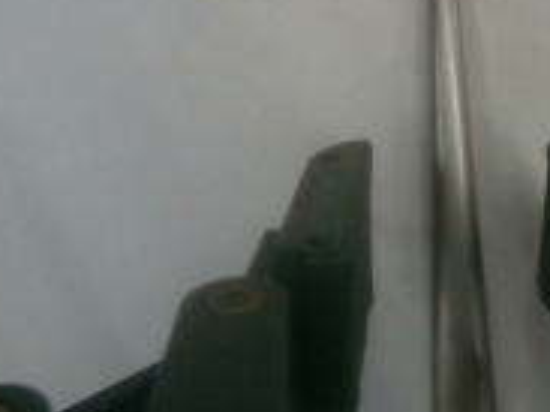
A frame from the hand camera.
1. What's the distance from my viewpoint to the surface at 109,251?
Around 0.132 meters
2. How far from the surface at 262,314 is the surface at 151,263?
Around 0.064 meters
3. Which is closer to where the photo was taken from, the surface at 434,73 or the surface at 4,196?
The surface at 434,73
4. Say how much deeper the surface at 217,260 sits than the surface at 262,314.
Around 0.057 meters
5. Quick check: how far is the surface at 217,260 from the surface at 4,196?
Around 0.044 meters
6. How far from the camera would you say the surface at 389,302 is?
Around 0.120 meters
